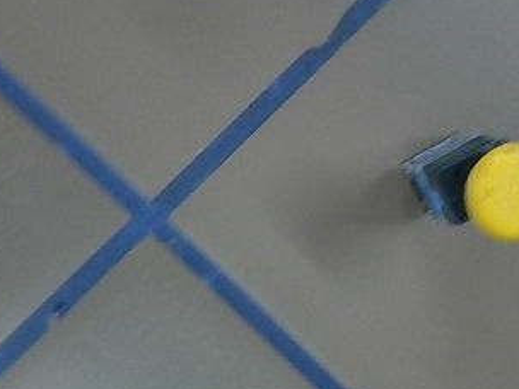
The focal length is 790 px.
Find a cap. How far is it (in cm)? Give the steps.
Location: (513, 186)
Edge pixels: (513, 142), (513, 239)
Size in pixels = 239 - 142 = 97 px
Actual size ~ 3.7 cm
Distance = focal length * actual size / size in pixels = 790 * 3.7 / 97 = 30.1 cm
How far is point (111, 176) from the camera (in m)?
0.336
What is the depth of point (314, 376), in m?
0.373
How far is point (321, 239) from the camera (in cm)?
36.3
